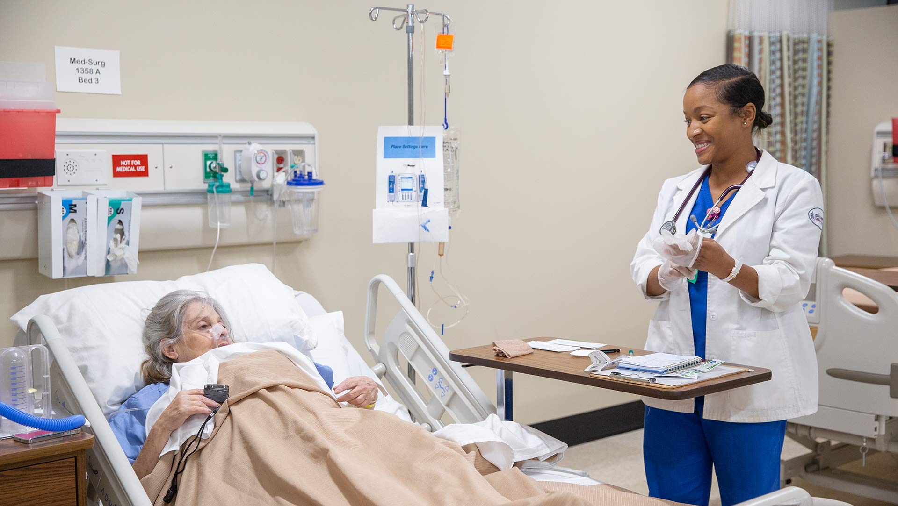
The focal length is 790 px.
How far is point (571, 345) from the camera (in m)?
2.248
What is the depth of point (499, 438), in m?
1.989
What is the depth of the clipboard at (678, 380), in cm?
180.8
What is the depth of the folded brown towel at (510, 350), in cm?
213.9
